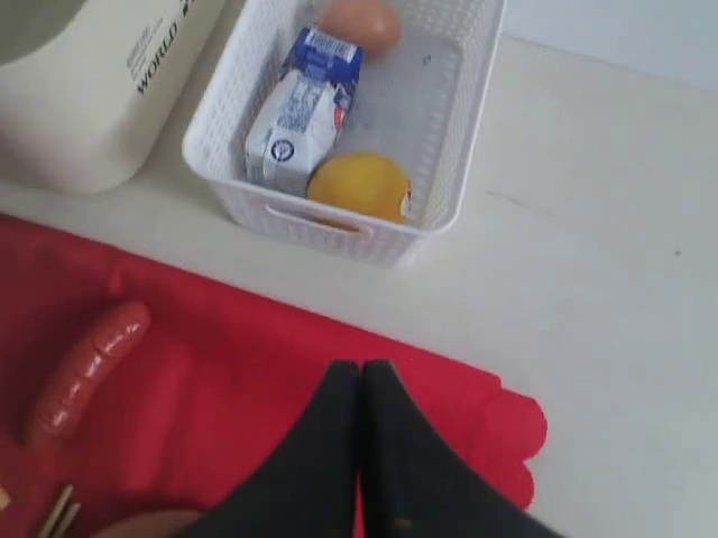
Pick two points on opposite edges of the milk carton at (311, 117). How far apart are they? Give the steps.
True span ~ 5.0 cm
Edge pixels: (268, 96), (340, 132)
Apparent span = sqrt((340 - 268)**2 + (132 - 96)**2) = 80 px
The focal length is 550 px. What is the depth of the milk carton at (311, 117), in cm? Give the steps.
Depth = focal length * true span / apparent span = 550 * 5.0 / 80 = 34.4 cm
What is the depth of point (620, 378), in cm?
35.1
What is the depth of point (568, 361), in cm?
35.2
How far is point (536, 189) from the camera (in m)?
0.394
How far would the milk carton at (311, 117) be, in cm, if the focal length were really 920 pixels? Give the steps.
Depth = focal length * true span / apparent span = 920 * 5.0 / 80 = 57.5 cm
